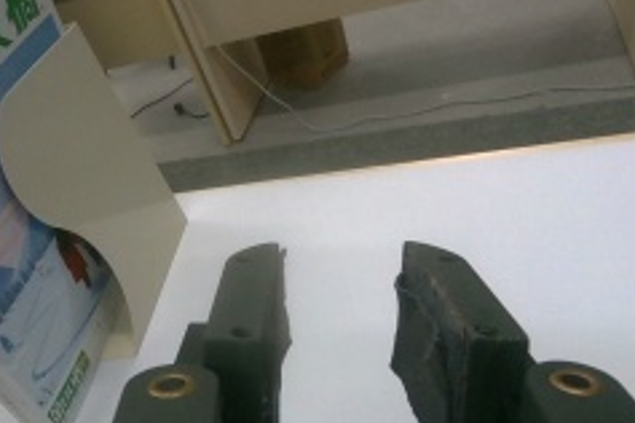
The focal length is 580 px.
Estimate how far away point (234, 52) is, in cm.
185.4
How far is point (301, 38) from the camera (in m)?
1.91
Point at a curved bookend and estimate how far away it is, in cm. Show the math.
Position in the image: (79, 164)
Endpoints: (26, 74), (154, 300)
Span in the image = √((154 - 26)² + (300 - 74)²) = 260 px
Actual span ≈ 16.4 cm
Distance = focal length · actual span / span in the image = 580 · 16.4 / 260 = 36.6 cm
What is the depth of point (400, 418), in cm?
28.8
